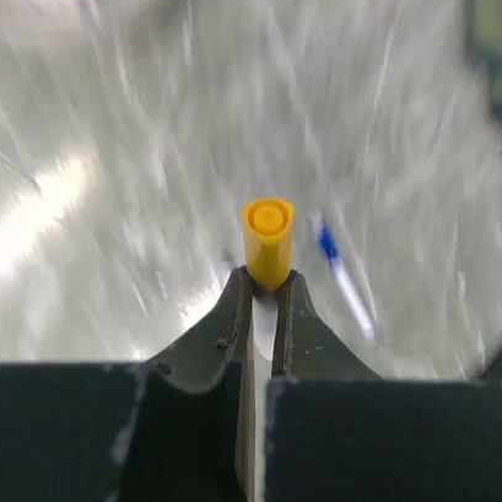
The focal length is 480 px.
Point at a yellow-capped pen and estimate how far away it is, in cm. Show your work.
Position in the image: (268, 238)
Endpoints: (243, 244), (292, 244)
Apparent size = 292 − 243 = 49 px
Actual size ≈ 1.2 cm
Depth = focal length × actual size ÷ apparent size = 480 × 1.2 ÷ 49 = 11.8 cm
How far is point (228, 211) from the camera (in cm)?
34.7
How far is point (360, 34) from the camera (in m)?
0.352
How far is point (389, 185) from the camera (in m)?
0.377
